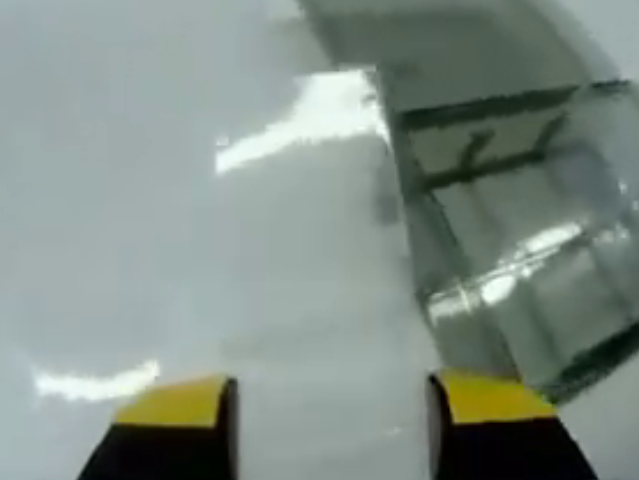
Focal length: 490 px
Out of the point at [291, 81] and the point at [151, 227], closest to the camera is the point at [151, 227].
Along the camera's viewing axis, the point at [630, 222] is 9.3 inches out.
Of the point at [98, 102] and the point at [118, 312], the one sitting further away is the point at [98, 102].
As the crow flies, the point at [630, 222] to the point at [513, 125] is 3.9 inches.
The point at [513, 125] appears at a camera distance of 8.5 inches.
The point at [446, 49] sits 9.1 inches from the camera.
